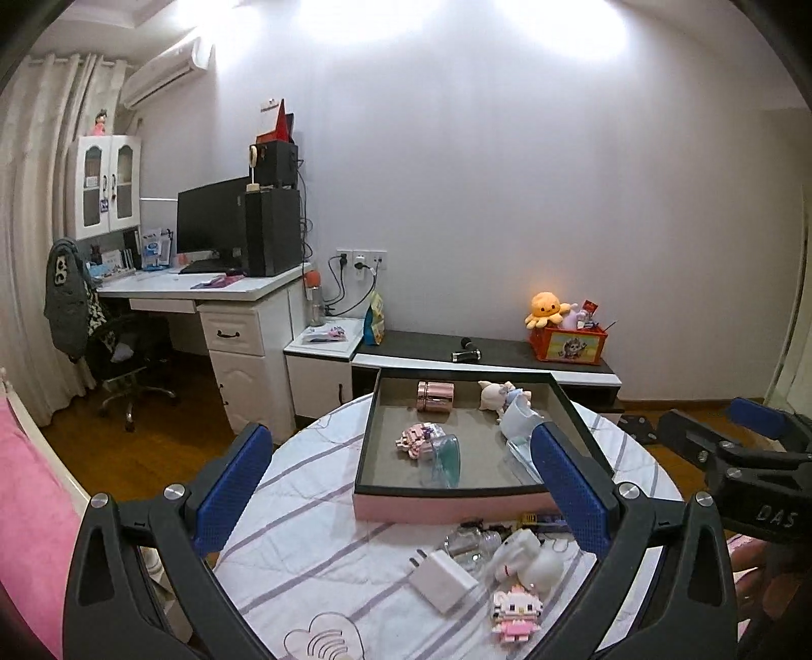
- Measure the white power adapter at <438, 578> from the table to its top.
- 3.4 cm
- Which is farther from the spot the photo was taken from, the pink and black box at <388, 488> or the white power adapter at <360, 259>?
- the white power adapter
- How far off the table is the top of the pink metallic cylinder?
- 4.4 cm
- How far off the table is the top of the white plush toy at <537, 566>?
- 4.6 cm
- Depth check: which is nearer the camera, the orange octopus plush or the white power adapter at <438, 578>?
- the white power adapter
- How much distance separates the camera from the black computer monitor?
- 133.1 cm
